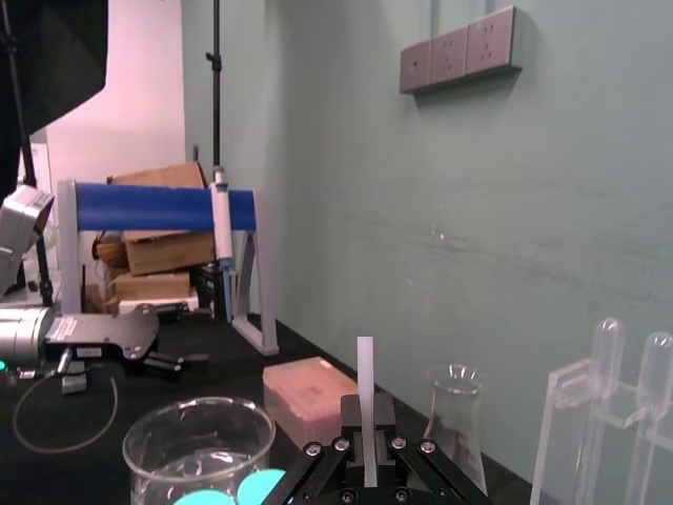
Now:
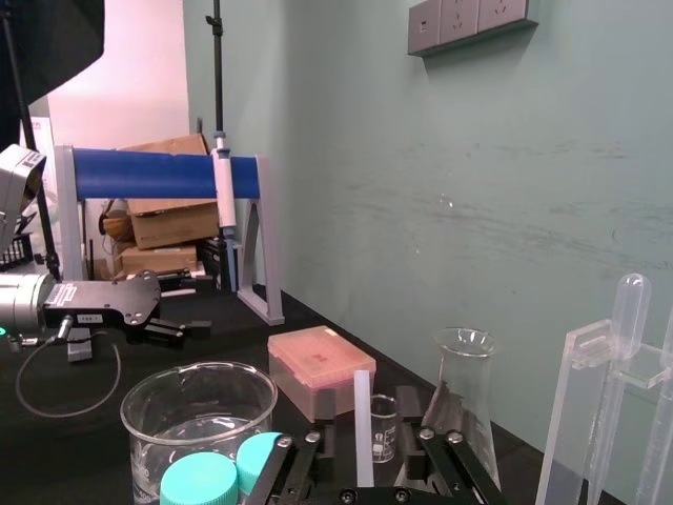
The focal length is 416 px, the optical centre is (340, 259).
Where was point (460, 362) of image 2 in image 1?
[451, 398]
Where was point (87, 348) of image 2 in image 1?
[82, 380]
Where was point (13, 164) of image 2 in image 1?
[23, 205]
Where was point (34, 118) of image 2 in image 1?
[32, 145]
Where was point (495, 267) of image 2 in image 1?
[486, 298]
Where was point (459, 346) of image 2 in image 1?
[450, 382]
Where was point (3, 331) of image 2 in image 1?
[2, 366]
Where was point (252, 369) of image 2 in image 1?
[251, 405]
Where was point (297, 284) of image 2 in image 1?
[291, 313]
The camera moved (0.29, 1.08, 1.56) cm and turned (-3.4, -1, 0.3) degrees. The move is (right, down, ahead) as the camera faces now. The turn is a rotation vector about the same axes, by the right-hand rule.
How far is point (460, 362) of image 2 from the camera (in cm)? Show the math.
Match in image 1: (451, 398)
Lens distortion: small
Corrected for the turn = (451, 398) rotated by (3.4, 1, -0.3) degrees = (457, 371)
Disparity in y = 371 - 362 = 9 px, too small to triangulate
Depth by eye ≈ 27.7 cm
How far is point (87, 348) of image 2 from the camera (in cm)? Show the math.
Match in image 1: (82, 380)
Lens distortion: small
Corrected for the turn = (82, 380) rotated by (3.4, 1, -0.3) degrees = (96, 354)
Disparity in x = 96 - 87 = 9 px, too small to triangulate
Depth by eye ≈ 55.0 cm
